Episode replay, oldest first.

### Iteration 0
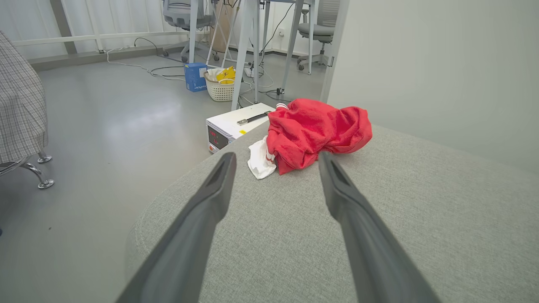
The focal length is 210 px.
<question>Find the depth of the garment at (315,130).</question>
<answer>13.1 in</answer>
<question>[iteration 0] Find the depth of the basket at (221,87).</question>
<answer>57.1 in</answer>
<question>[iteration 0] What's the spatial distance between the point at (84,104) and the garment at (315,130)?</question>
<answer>70.9 in</answer>

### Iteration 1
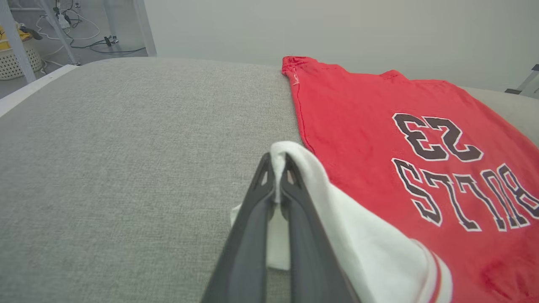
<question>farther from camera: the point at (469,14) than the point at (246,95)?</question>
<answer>Yep</answer>
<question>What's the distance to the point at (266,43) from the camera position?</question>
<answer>22.4 in</answer>
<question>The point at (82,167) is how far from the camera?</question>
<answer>6.9 in</answer>
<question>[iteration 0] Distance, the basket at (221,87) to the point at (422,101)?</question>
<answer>46.9 in</answer>
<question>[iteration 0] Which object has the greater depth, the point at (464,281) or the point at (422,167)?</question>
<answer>The point at (422,167)</answer>
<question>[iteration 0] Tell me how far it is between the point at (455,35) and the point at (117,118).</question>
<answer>64.2 in</answer>
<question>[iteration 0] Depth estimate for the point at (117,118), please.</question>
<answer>50.0 in</answer>
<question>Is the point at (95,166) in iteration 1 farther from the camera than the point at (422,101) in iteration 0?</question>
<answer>Nope</answer>
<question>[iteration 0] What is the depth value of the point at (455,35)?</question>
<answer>20.1 in</answer>
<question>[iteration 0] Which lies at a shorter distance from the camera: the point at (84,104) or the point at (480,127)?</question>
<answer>The point at (480,127)</answer>
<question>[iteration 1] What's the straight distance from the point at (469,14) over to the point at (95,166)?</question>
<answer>32.4 in</answer>
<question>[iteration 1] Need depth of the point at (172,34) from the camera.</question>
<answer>22.1 in</answer>
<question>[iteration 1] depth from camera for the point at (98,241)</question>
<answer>5.4 in</answer>
